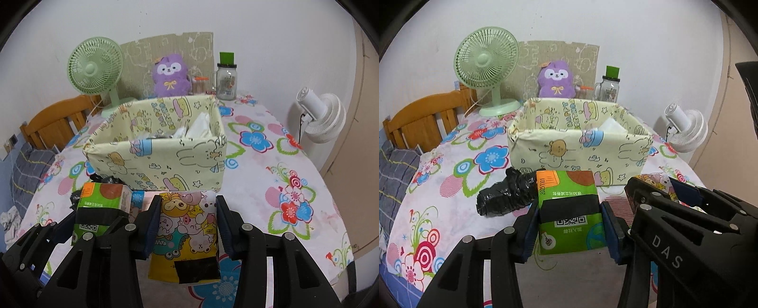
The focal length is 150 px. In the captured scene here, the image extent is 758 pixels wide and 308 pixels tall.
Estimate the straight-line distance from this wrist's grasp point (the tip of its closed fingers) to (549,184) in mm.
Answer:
29

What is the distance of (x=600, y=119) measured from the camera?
0.307 metres

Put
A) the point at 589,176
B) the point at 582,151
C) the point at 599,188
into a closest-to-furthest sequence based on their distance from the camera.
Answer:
the point at 589,176, the point at 582,151, the point at 599,188

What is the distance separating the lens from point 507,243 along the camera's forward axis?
0.205ft

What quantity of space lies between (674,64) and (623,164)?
862 mm

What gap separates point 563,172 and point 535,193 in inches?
2.63

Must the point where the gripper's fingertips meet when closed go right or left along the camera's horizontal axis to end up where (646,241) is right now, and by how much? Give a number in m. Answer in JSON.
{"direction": "right", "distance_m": 0.038}

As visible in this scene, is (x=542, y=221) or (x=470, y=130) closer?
(x=542, y=221)

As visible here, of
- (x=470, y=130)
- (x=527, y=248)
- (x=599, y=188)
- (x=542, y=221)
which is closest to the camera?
(x=527, y=248)

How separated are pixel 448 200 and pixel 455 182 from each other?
0.042m

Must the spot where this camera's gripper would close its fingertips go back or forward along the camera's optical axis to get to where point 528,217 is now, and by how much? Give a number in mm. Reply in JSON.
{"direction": "back", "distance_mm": 43}

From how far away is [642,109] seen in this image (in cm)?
72.2

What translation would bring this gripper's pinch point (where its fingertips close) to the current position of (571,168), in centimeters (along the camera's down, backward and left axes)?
(-3.2, -6.6, -0.3)

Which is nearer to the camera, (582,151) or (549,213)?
(549,213)

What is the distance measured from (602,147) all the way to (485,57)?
41.8 cm

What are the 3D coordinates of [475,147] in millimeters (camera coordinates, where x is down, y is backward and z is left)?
(-44, -299, 229)

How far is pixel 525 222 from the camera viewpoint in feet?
0.272

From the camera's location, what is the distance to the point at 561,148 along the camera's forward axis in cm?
17.2

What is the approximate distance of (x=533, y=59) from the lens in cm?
49.4

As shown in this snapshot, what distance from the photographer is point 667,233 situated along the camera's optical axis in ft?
0.151

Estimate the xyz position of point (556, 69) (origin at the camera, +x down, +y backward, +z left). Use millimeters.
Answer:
(-386, -490, 53)

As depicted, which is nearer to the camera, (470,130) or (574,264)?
(574,264)

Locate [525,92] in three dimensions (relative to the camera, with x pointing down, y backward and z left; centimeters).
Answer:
(-33.5, -58.5, 20.6)

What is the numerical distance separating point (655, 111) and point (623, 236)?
2.963 feet

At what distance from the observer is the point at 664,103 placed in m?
0.704

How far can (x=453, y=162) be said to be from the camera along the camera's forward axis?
0.823 feet

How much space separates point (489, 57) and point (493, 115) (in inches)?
8.43
